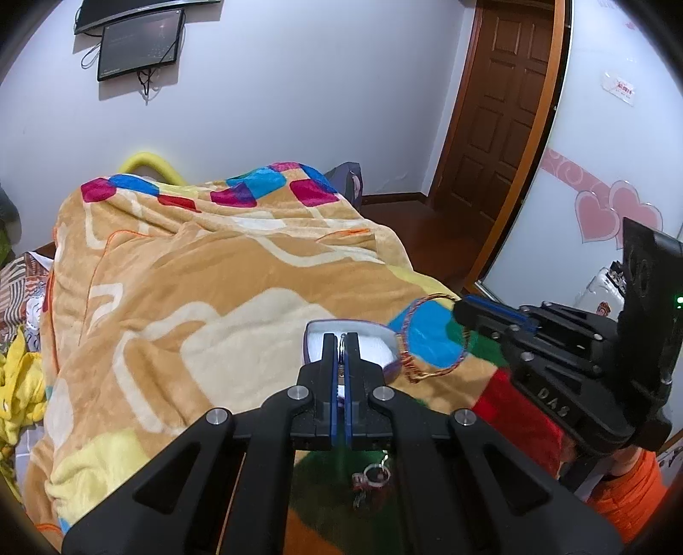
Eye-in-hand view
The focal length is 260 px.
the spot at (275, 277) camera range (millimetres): 322
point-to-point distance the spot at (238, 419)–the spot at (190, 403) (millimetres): 174
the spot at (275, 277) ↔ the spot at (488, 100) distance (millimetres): 1983
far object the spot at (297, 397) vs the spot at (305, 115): spot at (305, 115)
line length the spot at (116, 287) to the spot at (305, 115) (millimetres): 1331
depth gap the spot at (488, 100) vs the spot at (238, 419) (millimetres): 1286
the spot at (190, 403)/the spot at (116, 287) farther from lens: spot at (116, 287)
